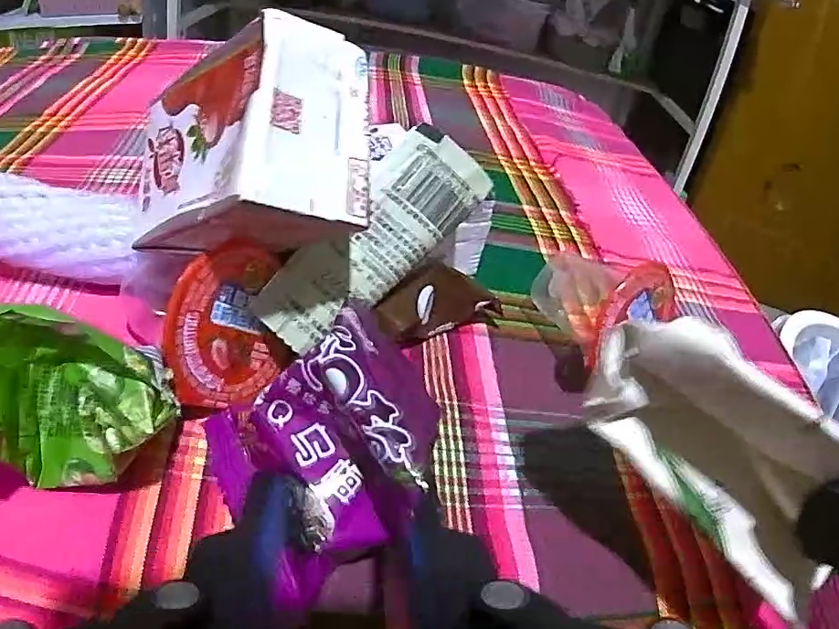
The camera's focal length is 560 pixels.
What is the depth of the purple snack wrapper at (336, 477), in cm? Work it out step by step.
Physical size ≈ 4.2 cm
Edge pixels: (265, 389), (388, 542)
Size in the image = sqrt((388 - 265)^2 + (542 - 389)^2) = 196 px
Distance = focal length * physical size / size in the image = 560 * 4.2 / 196 = 12.0 cm
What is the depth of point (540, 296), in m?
0.193
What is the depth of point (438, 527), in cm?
9.6
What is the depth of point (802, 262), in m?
1.066
